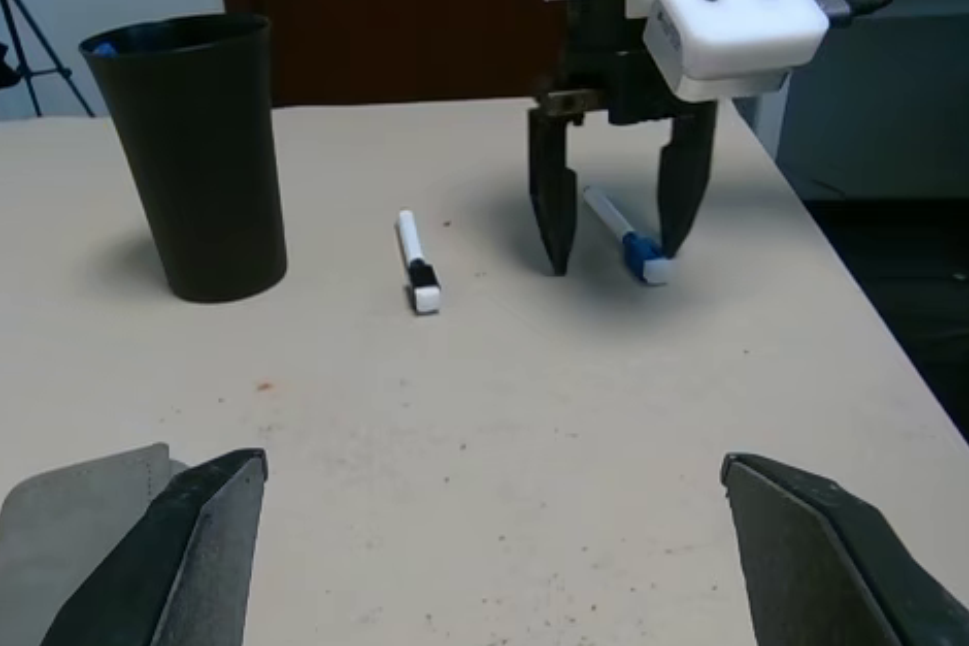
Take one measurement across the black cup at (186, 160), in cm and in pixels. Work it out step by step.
Physical span: about 13.0 cm
Edge pixels: (173, 20), (199, 300)
Span in pixels = sqrt((199 - 173)^2 + (300 - 20)^2) = 281 px
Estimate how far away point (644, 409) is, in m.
0.285
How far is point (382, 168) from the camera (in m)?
0.520
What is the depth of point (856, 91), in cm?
173.9
